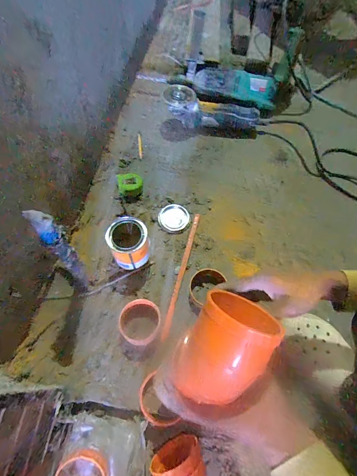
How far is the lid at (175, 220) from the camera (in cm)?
67.8
